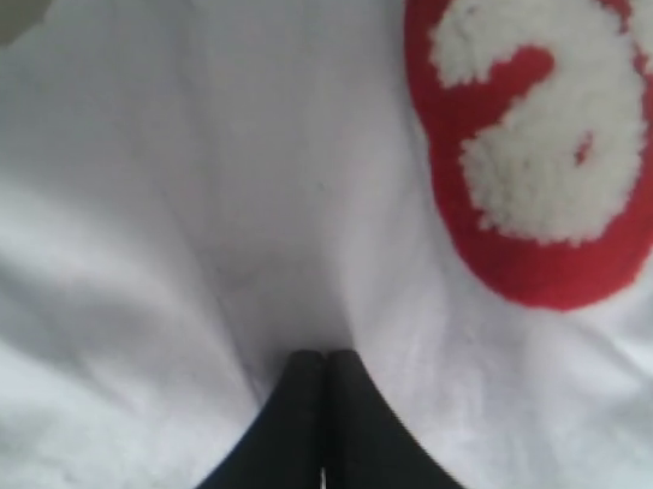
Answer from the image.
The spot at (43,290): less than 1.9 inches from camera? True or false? false
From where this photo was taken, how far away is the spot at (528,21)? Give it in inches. 4.3 inches
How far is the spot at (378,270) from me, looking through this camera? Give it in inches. 4.5 inches
